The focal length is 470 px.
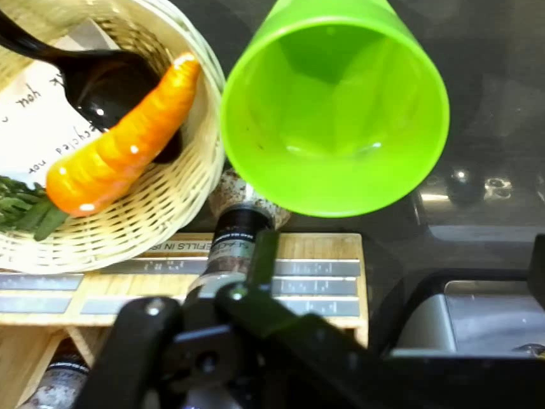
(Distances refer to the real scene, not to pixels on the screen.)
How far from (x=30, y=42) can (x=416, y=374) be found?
235 mm

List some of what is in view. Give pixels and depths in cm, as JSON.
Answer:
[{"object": "handwritten paper", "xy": [20, 125], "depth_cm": 30.8}, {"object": "orange carrot", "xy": [124, 144], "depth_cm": 25.5}]

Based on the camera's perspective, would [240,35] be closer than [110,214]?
Yes

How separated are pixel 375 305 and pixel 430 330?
0.08 metres

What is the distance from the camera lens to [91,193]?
0.28 meters

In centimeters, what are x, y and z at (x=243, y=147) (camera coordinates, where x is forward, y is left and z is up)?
(19.8, 1.2, 2.4)

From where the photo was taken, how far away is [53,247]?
0.34 m

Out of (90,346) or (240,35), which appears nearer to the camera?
(240,35)

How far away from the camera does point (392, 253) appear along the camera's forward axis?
369 mm

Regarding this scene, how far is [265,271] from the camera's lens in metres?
0.13

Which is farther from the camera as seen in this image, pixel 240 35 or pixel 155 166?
pixel 155 166

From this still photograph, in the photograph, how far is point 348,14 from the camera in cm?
14.8

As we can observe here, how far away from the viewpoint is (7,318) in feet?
1.09

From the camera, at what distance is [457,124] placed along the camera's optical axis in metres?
0.29

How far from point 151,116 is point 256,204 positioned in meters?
0.10

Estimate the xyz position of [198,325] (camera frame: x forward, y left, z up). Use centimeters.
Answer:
(11.5, 1.8, -2.9)

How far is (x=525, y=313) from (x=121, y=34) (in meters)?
0.32

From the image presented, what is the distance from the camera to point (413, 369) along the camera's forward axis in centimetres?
8.6
